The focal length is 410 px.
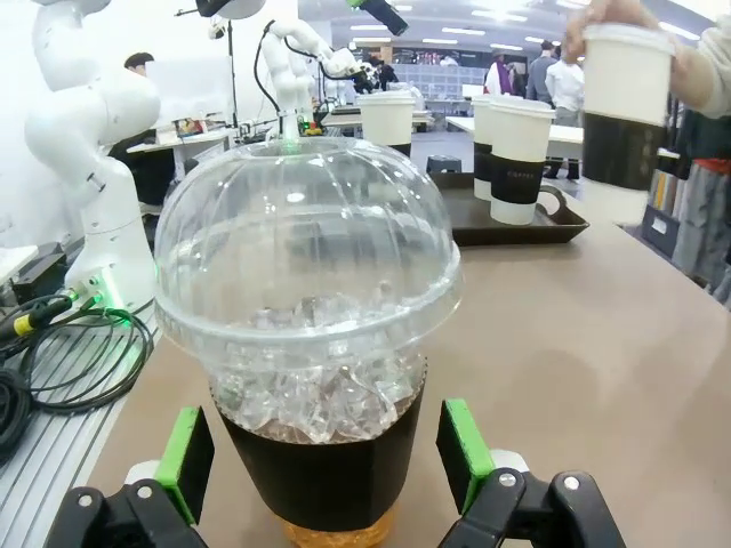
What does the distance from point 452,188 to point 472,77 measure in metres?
5.777

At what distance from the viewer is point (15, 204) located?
6.574ft

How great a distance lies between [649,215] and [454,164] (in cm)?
177.9

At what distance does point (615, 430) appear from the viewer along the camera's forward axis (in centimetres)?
22.3

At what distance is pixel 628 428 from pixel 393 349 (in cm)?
22.7

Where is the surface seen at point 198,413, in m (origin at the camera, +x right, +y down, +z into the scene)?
(-0.051, 0.039, 0.116)

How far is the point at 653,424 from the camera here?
0.222 metres

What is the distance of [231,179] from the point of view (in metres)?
0.095

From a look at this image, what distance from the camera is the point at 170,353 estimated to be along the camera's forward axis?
0.315m

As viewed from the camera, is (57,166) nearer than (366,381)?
No

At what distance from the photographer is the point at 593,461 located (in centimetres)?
20.5

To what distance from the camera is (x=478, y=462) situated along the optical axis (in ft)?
0.315

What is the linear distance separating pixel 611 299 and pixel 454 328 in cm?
18.2

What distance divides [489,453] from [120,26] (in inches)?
125.83

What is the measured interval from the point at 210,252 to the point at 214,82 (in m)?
2.447

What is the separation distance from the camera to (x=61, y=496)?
311 mm

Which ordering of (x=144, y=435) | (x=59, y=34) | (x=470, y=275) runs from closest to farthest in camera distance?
(x=144, y=435), (x=470, y=275), (x=59, y=34)

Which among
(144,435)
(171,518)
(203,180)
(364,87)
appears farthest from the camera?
(364,87)

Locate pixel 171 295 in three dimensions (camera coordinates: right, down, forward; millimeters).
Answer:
(-47, 2, 94)

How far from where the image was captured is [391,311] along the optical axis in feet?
0.300

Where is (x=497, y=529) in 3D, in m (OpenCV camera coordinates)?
(0.027, 0.050, 0.072)

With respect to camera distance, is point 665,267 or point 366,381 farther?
point 665,267

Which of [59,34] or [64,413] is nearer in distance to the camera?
[64,413]
